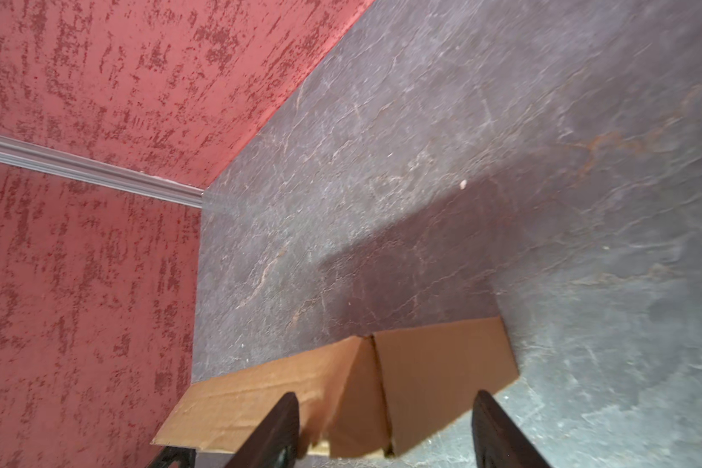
| lens-to-box at (382, 388) distance | 4 inches. |
